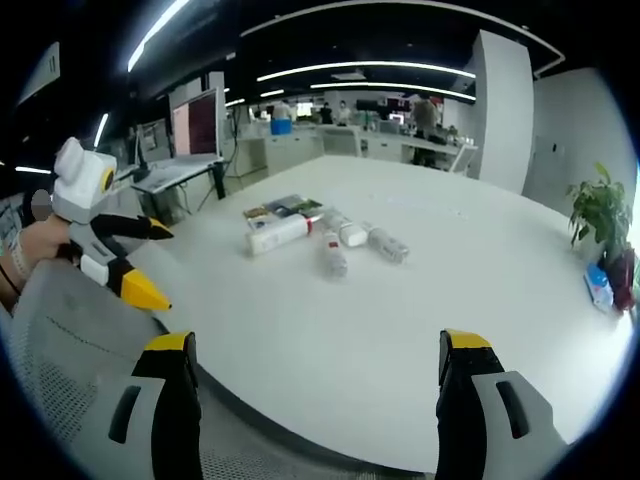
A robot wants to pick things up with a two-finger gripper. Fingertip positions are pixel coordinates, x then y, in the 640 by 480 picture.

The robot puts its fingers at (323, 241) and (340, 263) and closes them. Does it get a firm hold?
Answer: No

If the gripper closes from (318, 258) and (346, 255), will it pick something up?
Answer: Yes

